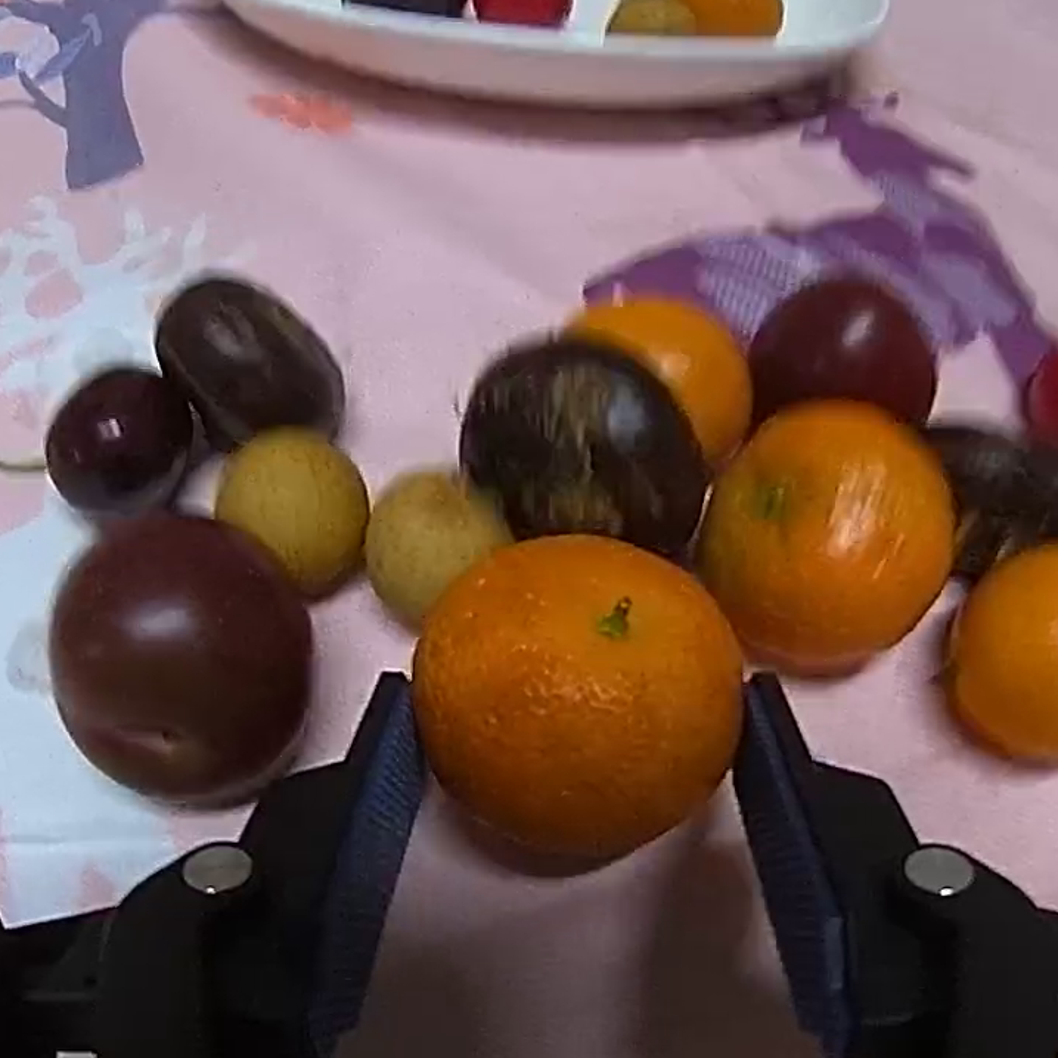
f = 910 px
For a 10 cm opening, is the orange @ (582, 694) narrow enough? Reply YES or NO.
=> YES
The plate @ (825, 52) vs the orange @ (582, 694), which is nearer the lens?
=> The orange is in front.
